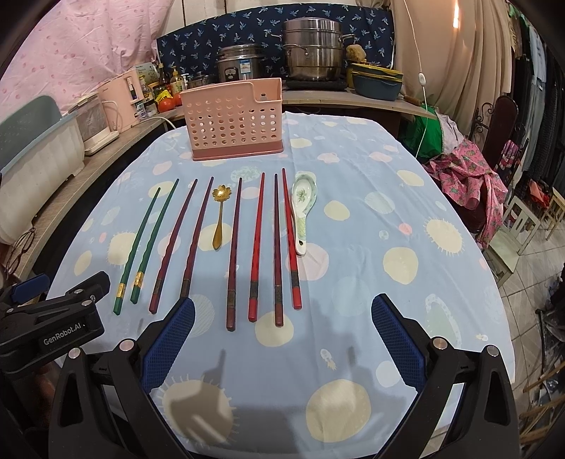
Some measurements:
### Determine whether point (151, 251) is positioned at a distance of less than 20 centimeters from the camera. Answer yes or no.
no

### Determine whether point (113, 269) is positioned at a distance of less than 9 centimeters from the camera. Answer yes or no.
no

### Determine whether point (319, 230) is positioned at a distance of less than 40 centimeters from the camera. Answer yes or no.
yes

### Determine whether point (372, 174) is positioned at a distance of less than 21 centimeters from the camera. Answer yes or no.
no

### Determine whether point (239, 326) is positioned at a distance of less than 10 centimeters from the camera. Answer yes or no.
no

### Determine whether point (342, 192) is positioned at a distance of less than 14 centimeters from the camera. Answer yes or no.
no

